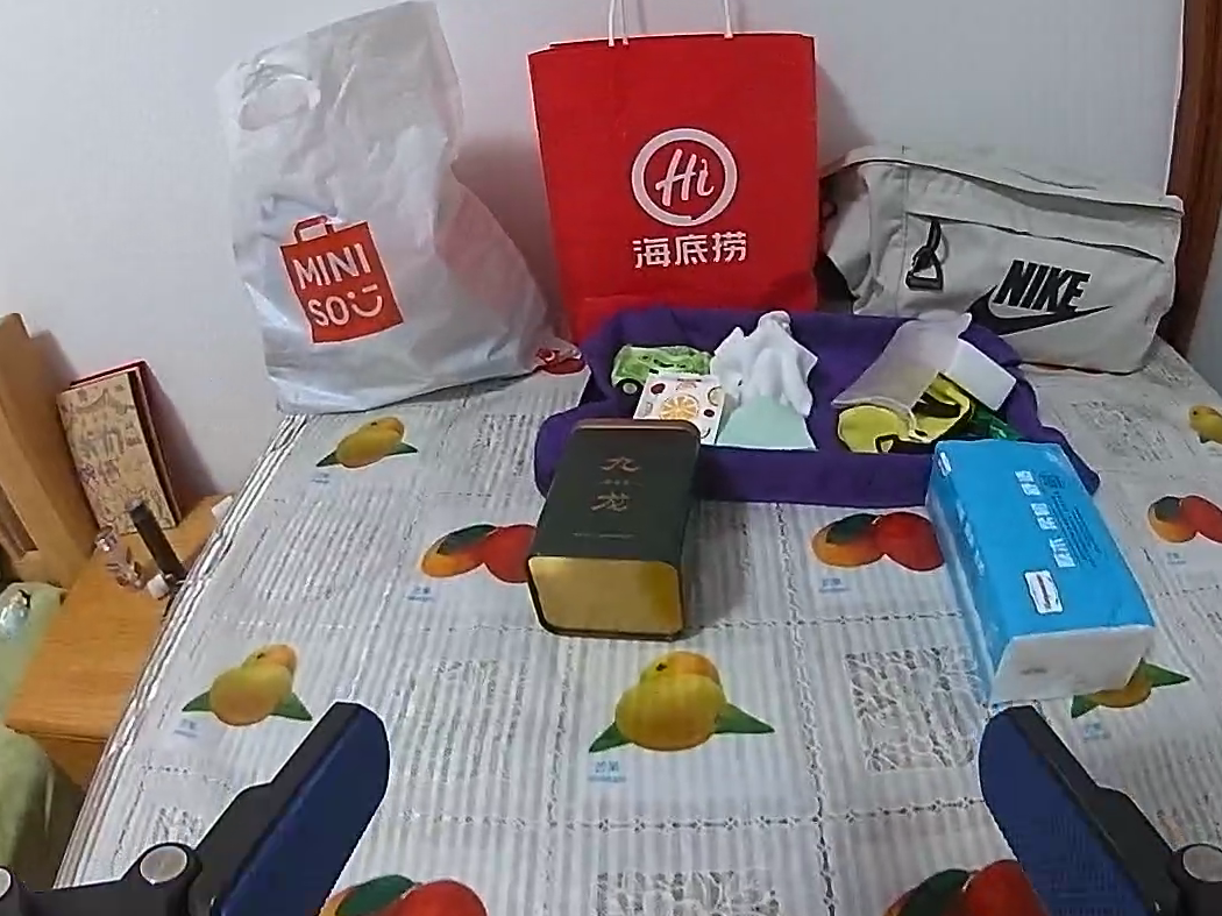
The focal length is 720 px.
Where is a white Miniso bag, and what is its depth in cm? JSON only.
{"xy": [360, 224], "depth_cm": 45.1}
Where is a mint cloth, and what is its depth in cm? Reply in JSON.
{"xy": [764, 427], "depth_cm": 50.0}
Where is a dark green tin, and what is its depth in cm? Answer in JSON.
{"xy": [622, 520], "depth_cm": 36.5}
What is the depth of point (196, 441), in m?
0.765
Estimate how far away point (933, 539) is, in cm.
43.5
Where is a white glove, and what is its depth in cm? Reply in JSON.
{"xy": [769, 366], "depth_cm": 53.5}
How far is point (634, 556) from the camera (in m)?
0.347
